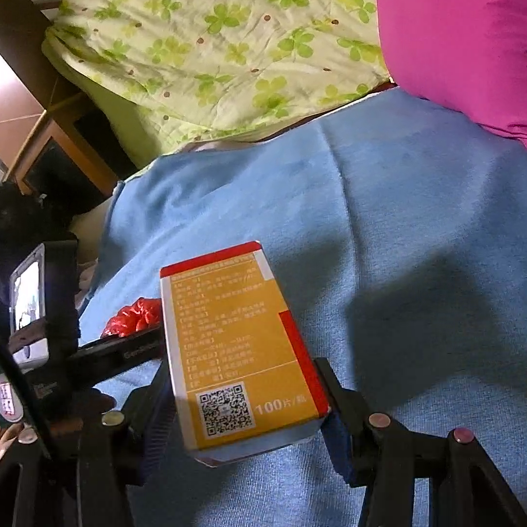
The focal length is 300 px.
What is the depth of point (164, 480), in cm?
18.1
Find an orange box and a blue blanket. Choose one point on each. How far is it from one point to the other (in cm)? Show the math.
Orange box: pixel (246, 386), depth ≈ 9.2 cm
Blue blanket: pixel (454, 270), depth ≈ 15.6 cm
Offset in the image plane ≈ 14.1 cm
Depth offset = 15.6 - 9.2 = 6.4 cm
Distance = √(offset in the image plane² + depth offset²) = √(14.1² + 6.4²) = 15.5 cm
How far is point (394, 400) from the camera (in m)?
0.134
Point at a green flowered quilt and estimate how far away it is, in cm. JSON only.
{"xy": [238, 40], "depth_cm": 61.6}
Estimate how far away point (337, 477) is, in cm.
12.2
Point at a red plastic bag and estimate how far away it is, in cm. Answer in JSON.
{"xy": [144, 314], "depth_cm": 27.0}
